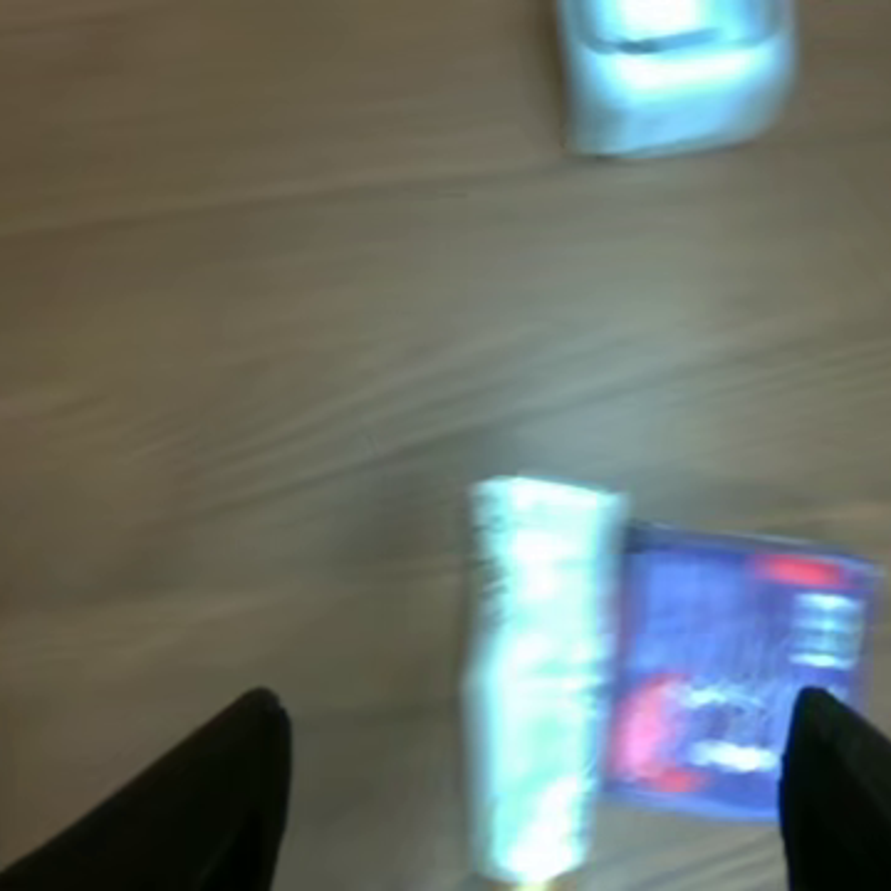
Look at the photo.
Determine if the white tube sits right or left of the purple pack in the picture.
Left
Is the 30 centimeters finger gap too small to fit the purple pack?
Nope
